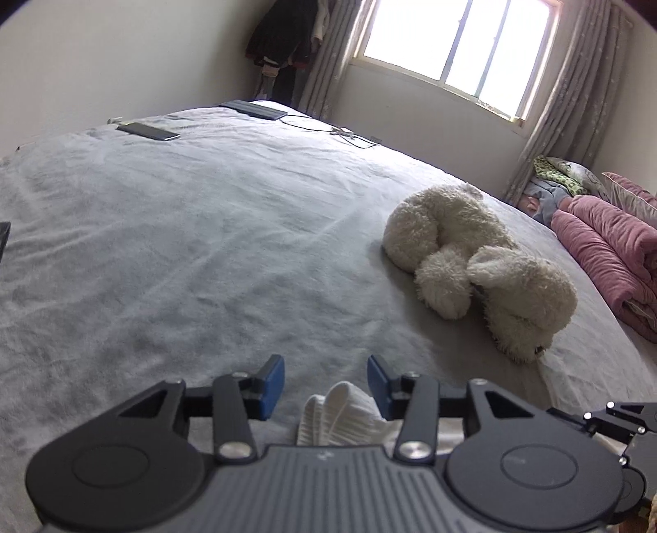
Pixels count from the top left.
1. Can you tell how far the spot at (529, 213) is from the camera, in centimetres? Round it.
157
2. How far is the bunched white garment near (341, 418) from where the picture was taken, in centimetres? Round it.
16
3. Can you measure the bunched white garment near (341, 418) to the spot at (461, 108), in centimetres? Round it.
237
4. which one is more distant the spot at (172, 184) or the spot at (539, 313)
spot at (172, 184)
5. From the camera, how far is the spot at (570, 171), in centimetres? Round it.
131
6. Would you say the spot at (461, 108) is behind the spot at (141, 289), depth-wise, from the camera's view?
Yes
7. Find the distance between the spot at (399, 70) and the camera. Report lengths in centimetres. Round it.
181
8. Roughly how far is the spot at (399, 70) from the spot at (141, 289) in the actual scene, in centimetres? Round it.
238
